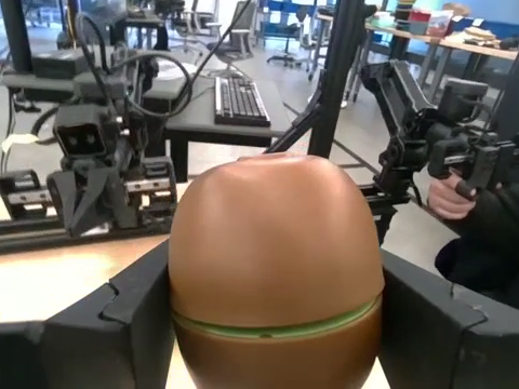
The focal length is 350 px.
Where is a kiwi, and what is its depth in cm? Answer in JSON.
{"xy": [271, 259], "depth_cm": 6.6}
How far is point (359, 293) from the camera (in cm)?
7.0
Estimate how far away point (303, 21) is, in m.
5.410
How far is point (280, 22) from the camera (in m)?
5.328
